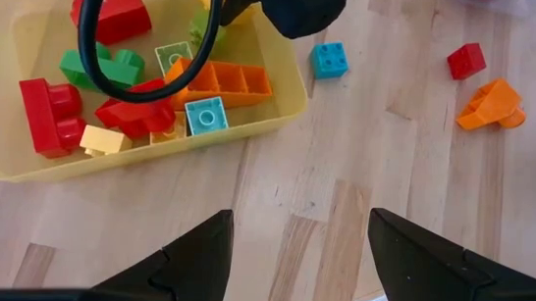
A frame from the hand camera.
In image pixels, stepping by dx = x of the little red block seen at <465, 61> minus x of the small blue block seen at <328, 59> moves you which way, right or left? right
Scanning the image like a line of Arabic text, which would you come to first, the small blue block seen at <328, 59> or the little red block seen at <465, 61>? the little red block
